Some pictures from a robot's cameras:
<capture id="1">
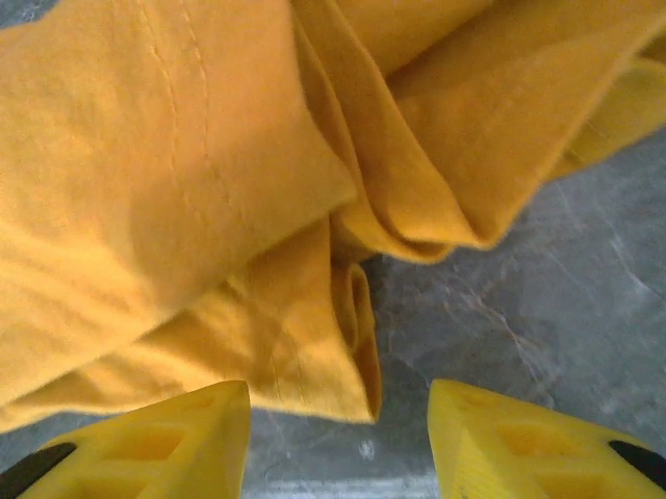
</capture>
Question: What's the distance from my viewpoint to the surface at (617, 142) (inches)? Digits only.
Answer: 3.3

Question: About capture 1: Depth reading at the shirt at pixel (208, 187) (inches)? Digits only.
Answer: 2.4

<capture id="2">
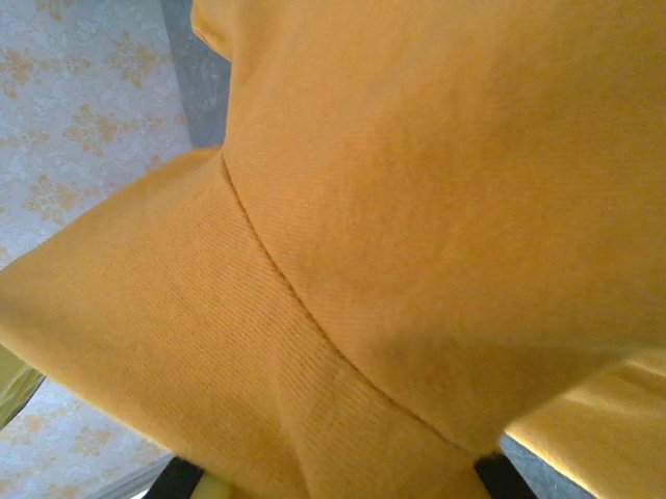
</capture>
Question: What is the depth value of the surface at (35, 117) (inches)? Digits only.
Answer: 16.9

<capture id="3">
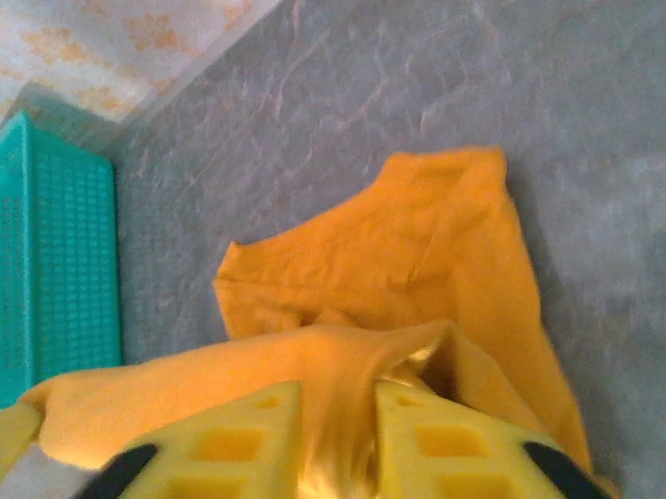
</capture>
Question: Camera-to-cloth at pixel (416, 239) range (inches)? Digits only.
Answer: 9.4

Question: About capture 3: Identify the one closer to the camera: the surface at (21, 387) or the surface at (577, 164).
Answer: surface at (577, 164)

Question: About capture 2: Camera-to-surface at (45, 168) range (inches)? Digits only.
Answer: 17.6

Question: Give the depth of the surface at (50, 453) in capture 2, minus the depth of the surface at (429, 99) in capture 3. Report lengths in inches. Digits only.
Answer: 10.5

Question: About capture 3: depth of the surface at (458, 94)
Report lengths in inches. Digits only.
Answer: 9.2

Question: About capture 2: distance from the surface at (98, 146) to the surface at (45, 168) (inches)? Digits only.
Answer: 2.4

